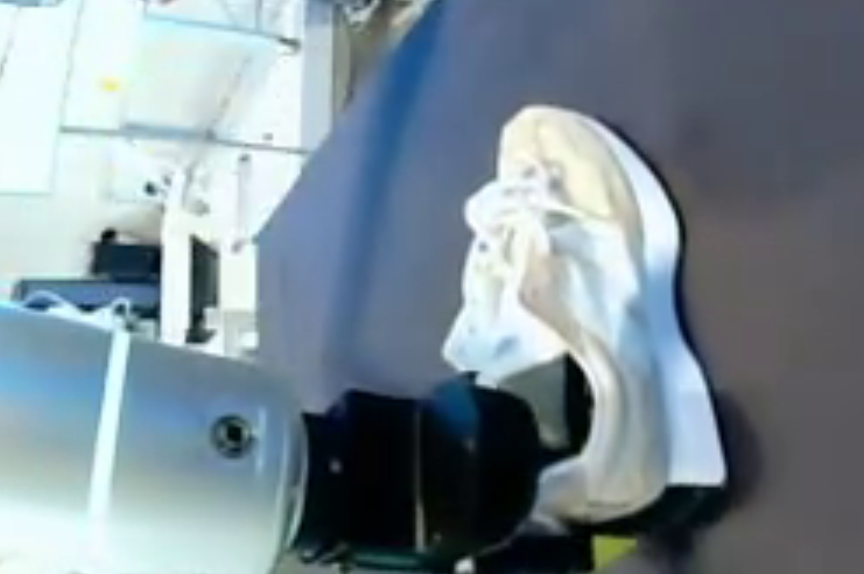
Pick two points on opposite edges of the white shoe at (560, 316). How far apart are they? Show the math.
True size ≈ 13.6 cm
Endpoints: (449, 338), (676, 295)
Apparent size = √((676 - 449)² + (338 - 295)²) = 231 px
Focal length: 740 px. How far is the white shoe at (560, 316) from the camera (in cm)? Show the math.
Depth = focal length × true size / apparent size = 740 × 13.6 / 231 = 43.6 cm
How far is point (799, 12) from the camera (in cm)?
36.5
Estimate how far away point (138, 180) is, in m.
4.150
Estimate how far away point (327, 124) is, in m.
3.057
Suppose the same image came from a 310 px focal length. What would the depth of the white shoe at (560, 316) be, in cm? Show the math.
Depth = focal length × true size / apparent size = 310 × 13.6 / 231 = 18.3 cm
